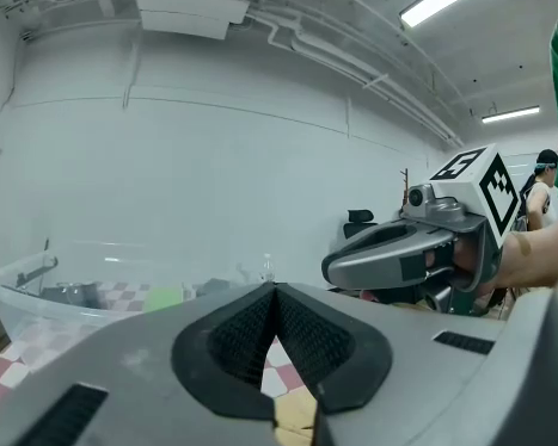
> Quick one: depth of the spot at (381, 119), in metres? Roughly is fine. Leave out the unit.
2.44
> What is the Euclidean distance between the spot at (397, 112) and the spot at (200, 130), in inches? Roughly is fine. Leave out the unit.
132
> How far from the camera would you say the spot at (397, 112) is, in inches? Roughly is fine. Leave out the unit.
103
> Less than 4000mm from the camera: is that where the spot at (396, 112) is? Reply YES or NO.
YES.
